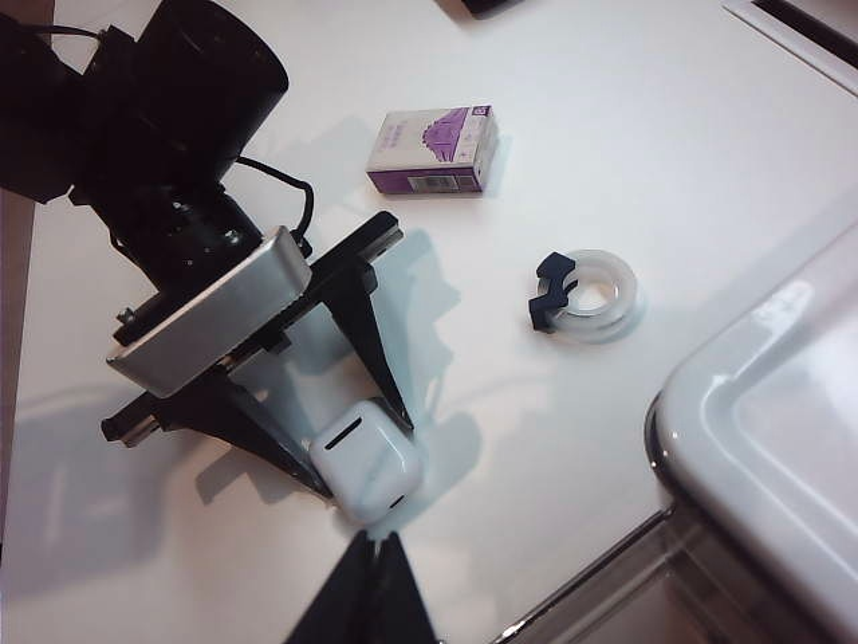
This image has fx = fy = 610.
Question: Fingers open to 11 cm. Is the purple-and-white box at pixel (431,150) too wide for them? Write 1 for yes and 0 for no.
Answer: 0

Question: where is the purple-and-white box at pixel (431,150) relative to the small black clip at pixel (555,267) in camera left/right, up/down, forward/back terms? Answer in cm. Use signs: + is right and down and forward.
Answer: [-6.6, -7.8, 6.3]

